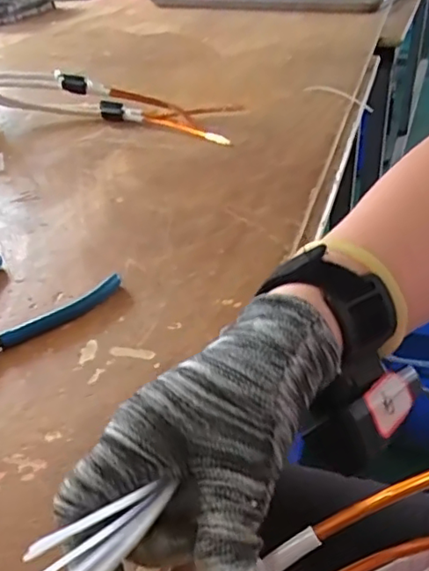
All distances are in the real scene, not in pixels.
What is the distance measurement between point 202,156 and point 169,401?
18.83 inches

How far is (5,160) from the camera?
2.257 feet

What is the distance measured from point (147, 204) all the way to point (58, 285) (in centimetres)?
15.4

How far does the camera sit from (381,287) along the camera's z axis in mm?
278

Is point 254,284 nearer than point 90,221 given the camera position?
Yes

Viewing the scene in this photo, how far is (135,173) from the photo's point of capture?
0.651 meters

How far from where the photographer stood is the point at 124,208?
1.897 feet

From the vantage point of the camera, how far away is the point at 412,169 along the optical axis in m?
0.326

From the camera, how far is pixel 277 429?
0.742ft

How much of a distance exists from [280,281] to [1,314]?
0.820ft

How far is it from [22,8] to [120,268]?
1.131 metres

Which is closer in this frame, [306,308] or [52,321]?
[306,308]

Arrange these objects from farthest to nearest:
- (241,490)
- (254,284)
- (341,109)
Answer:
(341,109), (254,284), (241,490)

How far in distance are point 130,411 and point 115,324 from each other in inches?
7.72

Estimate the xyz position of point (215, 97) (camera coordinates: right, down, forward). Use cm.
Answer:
(0.1, -27.1, 87.8)

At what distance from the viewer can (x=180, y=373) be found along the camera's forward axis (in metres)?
0.240

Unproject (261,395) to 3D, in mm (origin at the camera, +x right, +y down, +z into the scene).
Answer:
(19, 44, 229)

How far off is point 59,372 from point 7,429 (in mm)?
54

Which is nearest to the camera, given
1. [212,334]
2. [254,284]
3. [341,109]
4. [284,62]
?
[212,334]

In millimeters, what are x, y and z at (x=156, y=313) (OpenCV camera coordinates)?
(-44, 21, 432)

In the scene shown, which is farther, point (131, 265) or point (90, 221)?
point (90, 221)

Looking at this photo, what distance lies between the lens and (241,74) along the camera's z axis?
3.054 ft

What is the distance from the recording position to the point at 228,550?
204mm
